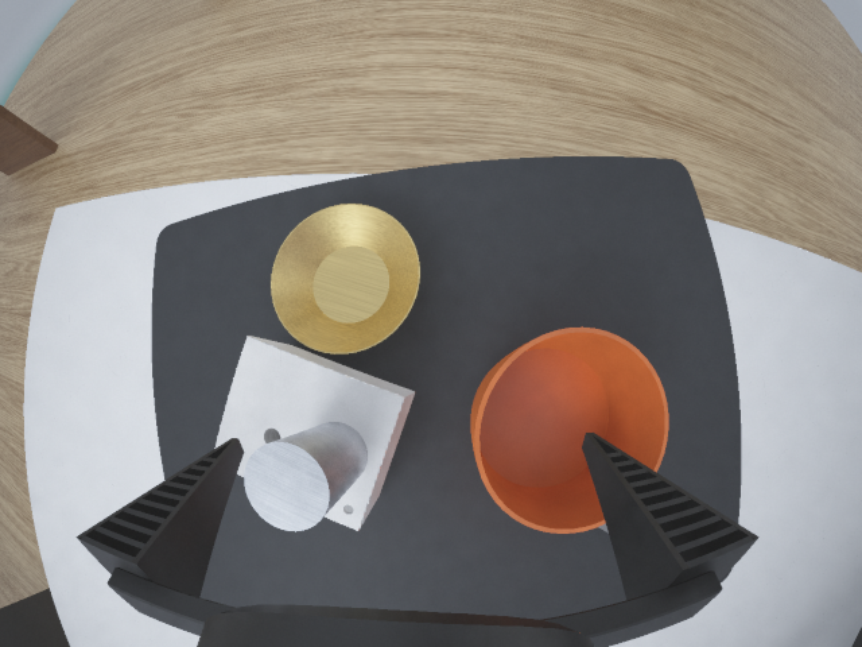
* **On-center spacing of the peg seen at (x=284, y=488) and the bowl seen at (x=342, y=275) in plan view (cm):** 11.2
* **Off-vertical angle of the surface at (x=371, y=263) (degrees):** 90
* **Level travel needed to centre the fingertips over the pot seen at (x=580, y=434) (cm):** 8.3
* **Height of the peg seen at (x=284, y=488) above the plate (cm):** 6.9
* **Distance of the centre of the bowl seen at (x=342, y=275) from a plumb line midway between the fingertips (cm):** 10.8
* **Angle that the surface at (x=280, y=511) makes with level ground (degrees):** 0
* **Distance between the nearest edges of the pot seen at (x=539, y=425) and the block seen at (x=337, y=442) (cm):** 3.9
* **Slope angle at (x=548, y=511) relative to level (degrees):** 88
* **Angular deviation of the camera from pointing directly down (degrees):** 8
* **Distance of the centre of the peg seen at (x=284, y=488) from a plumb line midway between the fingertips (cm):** 5.3
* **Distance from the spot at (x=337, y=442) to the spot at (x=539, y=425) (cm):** 15.2
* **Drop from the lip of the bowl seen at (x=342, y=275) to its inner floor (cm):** 2.4
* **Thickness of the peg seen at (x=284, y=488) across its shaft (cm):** 3.6
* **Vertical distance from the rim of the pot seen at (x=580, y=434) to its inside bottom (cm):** 7.3
